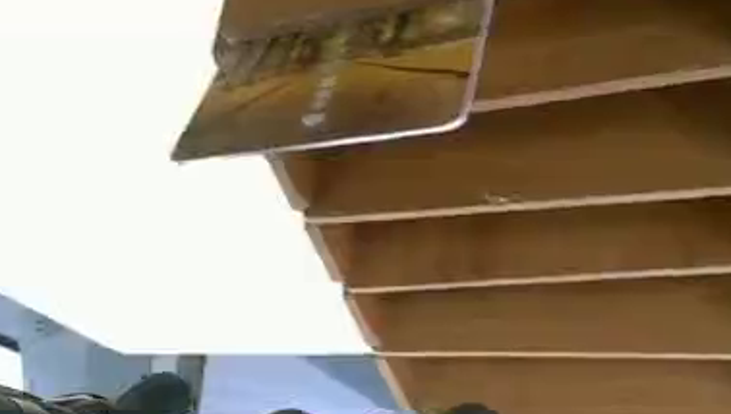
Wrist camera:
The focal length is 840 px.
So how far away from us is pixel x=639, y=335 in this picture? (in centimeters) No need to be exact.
around 20 centimeters
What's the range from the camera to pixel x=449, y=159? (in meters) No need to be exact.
around 0.19 meters
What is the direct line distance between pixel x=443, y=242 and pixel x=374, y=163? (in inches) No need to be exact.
around 1 inch
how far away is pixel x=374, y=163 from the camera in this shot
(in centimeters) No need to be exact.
around 20 centimeters
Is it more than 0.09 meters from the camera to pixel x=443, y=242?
yes
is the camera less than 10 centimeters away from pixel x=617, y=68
no
